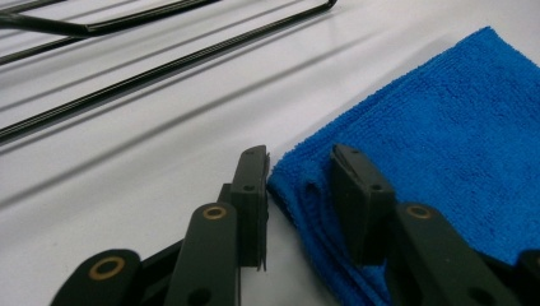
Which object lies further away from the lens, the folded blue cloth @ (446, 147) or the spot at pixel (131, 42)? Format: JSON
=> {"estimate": "spot at pixel (131, 42)"}
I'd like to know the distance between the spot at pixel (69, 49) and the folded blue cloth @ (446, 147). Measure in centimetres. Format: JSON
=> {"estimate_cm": 16.6}
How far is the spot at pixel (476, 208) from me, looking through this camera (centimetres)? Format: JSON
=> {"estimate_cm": 9.7}
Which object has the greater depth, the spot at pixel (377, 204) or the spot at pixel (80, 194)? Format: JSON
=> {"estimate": "spot at pixel (80, 194)"}
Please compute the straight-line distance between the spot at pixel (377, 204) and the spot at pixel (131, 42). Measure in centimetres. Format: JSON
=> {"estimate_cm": 12.9}
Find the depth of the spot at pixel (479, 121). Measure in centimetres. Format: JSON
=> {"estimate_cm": 11.5}
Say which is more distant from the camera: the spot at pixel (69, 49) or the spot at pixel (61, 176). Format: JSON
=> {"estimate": "spot at pixel (69, 49)"}
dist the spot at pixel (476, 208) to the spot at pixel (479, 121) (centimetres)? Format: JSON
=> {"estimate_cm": 4.0}
